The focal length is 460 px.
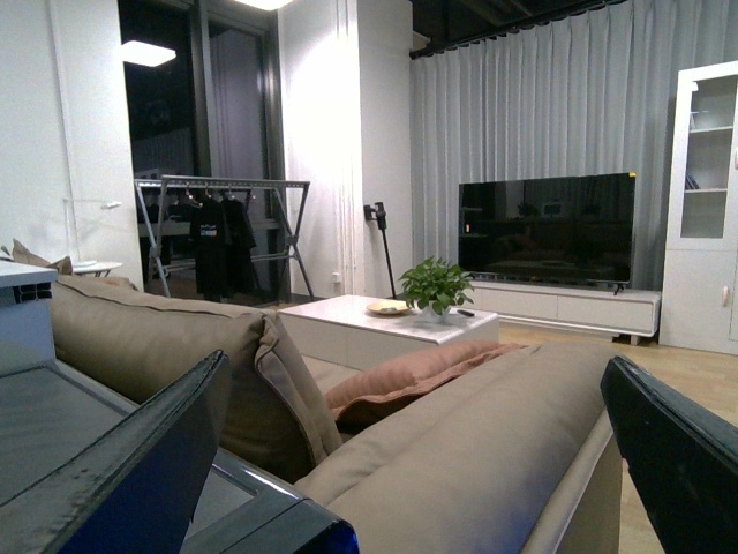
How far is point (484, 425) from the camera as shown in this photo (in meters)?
0.615

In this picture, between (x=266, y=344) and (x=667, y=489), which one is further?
(x=266, y=344)

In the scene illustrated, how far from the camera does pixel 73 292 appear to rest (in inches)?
38.96

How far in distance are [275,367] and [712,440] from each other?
0.564 meters

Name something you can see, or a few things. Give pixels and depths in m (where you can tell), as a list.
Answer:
- white table (356, 323)
- tan sofa (484, 450): 0.558 m
- floor (692, 369)
- TV (546, 229)
- clothes rack (219, 219)
- plant (435, 285)

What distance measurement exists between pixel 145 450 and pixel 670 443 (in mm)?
86

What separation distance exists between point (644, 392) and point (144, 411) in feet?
0.290

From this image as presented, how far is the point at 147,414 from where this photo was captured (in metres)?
0.077

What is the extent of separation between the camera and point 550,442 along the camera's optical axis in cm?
63.6

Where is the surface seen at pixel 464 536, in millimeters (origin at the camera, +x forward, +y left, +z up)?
(422, -88, -233)

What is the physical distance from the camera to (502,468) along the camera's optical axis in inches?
21.29

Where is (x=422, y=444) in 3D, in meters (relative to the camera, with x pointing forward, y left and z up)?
(0.557, -0.065, -0.195)

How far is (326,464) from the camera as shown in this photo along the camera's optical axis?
529 millimetres

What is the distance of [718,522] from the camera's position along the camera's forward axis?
0.229 feet

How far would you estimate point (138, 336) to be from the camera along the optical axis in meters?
0.752

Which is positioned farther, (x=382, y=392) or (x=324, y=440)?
(x=382, y=392)

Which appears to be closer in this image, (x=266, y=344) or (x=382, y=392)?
(x=266, y=344)

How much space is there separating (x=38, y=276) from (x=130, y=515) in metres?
0.688
